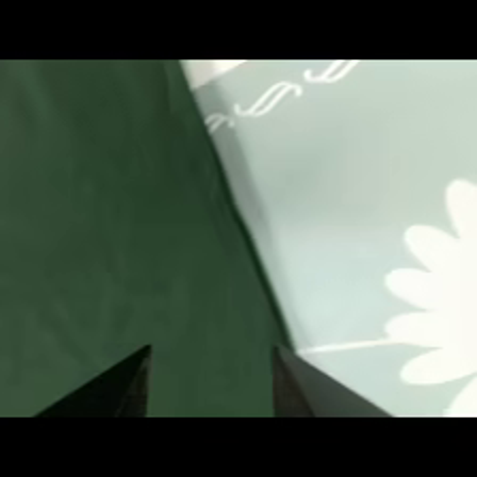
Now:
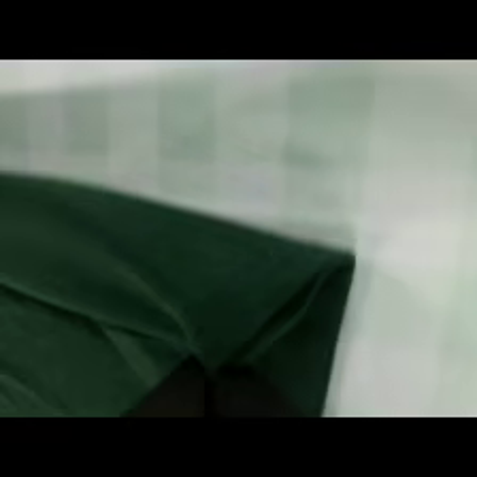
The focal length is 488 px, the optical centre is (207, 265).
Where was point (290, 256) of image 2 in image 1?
out of view
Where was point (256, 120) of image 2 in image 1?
out of view
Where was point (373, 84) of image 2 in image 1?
out of view
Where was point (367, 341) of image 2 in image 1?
out of view
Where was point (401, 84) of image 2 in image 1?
out of view
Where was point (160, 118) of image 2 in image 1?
out of view
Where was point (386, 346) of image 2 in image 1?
out of view
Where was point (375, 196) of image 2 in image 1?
out of view
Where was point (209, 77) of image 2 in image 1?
out of view
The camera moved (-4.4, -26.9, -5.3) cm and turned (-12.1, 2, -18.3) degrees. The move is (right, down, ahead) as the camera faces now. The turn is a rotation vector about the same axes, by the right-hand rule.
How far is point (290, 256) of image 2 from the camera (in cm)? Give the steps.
Same point in image 1: out of view, so can't triangulate
Estimated depth ≈ 24.2 cm
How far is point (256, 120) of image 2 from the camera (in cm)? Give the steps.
Same point in image 1: out of view, so can't triangulate
Estimated depth ≈ 23.9 cm
